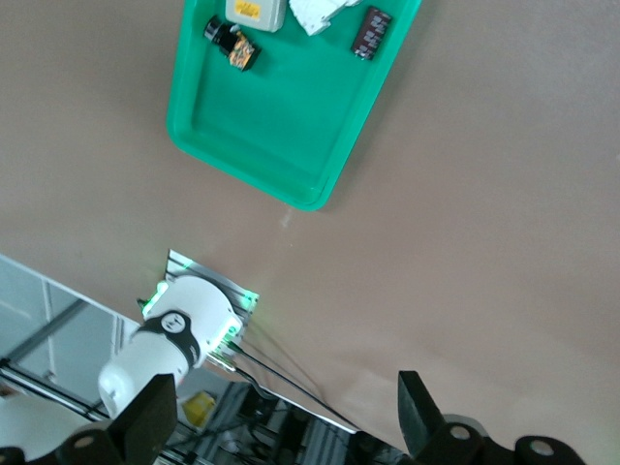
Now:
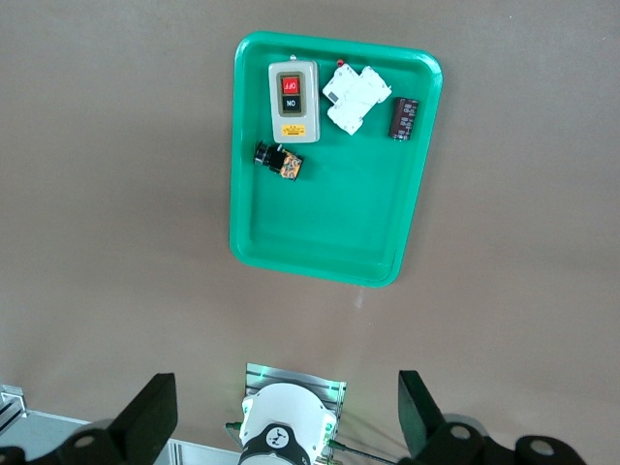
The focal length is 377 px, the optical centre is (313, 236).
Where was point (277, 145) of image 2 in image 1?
[231, 25]
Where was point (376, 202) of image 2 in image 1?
[323, 122]
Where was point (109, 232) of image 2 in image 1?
[49, 73]
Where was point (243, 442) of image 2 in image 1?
[145, 318]
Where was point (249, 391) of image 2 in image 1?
[168, 277]
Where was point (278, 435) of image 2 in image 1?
[174, 321]
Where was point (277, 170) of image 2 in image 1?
[227, 54]
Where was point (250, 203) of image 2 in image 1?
[196, 85]
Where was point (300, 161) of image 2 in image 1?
[253, 51]
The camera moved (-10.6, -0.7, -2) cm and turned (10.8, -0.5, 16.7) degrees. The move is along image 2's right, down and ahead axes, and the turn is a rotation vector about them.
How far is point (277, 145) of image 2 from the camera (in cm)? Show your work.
In image 1: (231, 25)
Lens distortion: small
With the camera's turn undone = (231, 25) rotated by (-10.8, 0.5, -16.7) degrees = (197, 138)
Disparity in x = 197 - 277 = -80 px
Pixels from centre = 197 - 313 = -116 px
Depth = (focal length × move right - pixels from centre × move ahead) / disparity = (377 × (-10.6) - (-116) × (-2)) / (-80) = (-3996.2 - 232) / (-80) = -4228.2 / (-80) = 52.9 cm
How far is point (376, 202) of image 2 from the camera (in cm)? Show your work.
In image 1: (323, 122)
Lens distortion: small
With the camera's turn undone = (323, 122) rotated by (-10.8, 0.5, -16.7) degrees = (304, 197)
Disparity in x = 304 - 376 = -72 px
Pixels from centre = 304 - 313 = -9 px
Depth = (focal length × move right - pixels from centre × move ahead) / disparity = (377 × (-10.6) - (-9) × (-2)) / (-72) = (-3996.2 - 18) / (-72) = -4014.2 / (-72) = 55.8 cm
